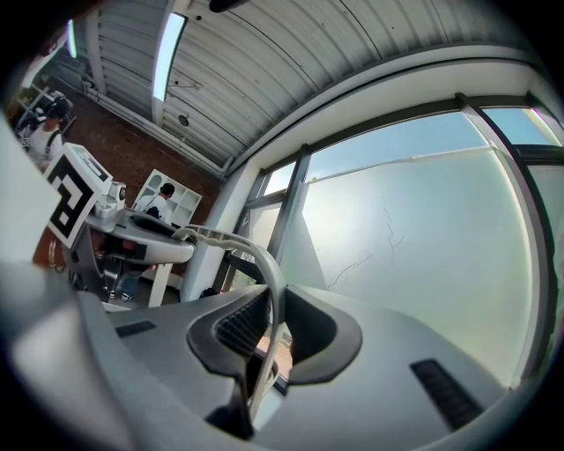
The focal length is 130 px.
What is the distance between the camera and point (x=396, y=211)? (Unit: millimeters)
about 598 mm
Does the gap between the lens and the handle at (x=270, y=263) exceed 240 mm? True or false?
false
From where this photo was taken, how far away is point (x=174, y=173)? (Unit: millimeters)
about 2054 mm
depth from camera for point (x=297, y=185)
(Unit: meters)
about 1.26 m
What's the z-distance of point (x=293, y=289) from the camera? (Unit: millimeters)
about 93 mm
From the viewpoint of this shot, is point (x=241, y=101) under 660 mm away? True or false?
false
